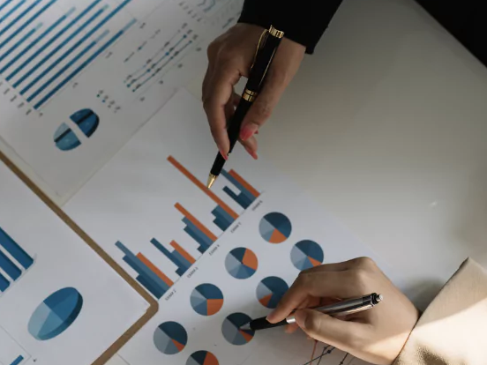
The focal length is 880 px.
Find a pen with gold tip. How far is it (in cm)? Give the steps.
Position in the image: (249, 91)
Opposite edges: (210, 187), (275, 29)
Span in the image = sqrt((275 - 210)**2 + (187 - 29)**2) = 171 px
Physical span ~ 13.4 cm
Depth = focal length * physical span / span in the image = 880 * 13.4 / 171 = 69.0 cm
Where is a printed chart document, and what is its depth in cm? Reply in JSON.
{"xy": [231, 288], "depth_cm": 72.3}
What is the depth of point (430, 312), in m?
0.714
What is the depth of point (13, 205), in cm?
72.3
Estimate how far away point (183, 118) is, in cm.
74.7
